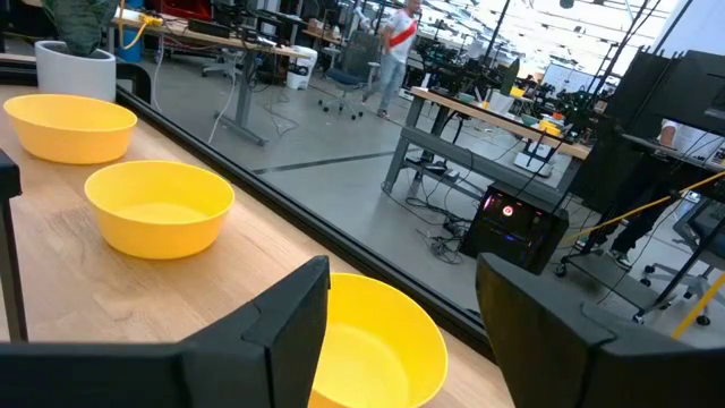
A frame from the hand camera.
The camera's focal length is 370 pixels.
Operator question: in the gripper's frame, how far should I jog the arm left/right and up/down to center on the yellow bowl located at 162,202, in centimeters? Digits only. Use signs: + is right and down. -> [-22.2, 7.2]
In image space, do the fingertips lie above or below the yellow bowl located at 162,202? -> below
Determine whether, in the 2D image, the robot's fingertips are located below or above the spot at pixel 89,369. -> above
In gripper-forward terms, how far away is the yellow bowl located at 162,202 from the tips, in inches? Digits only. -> 10.2
